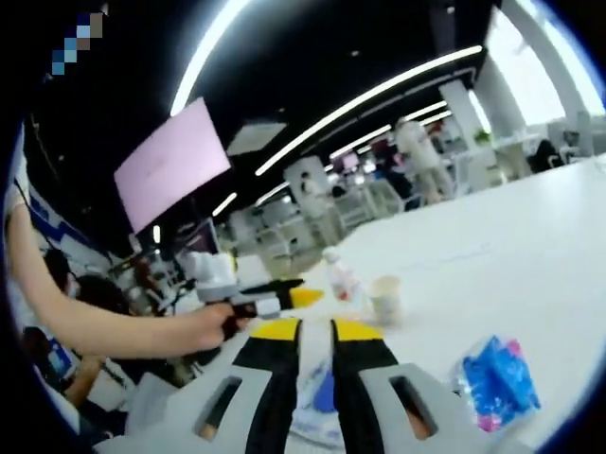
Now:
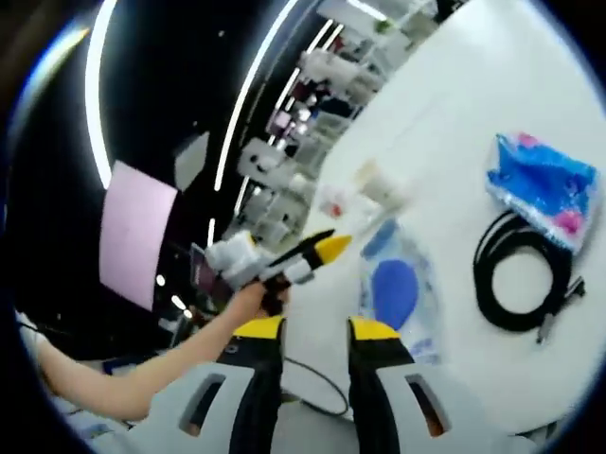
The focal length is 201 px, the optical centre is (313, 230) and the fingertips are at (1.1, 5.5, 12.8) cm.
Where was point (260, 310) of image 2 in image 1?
[219, 329]
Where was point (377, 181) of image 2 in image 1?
[389, 299]
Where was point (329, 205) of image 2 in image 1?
[340, 289]
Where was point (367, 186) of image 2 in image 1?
[378, 299]
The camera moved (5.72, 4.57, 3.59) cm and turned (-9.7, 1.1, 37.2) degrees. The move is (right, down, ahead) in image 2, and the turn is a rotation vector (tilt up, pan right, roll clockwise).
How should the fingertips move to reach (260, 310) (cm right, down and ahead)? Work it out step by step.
Match in image 1: (219, 329)
Lens distortion: too large to triangulate
Depth by eye ≈ 28.7 cm
Right of the camera ≈ -8.1 cm
Down from the camera ≈ 12.4 cm
Offset = (right, down, depth) - fingertips = (-8.1, 12.4, 28.7) - (1.1, 5.5, 12.8) = (-9.2, 6.9, 15.9) cm
Would the fingertips close on that exact spot? no
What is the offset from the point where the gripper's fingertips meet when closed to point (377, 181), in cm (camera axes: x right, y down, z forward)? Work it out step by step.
Match in image 1: (389, 299)
Lens distortion: too large to triangulate
Depth by eye ≈ 30.4 cm
Right of the camera ≈ 10.3 cm
Down from the camera ≈ -8.0 cm
Offset = (right, down, depth) - fingertips = (10.3, -8.0, 30.4) - (1.1, 5.5, 12.8) = (9.2, -13.5, 17.6) cm
Would the fingertips close on that exact spot? no
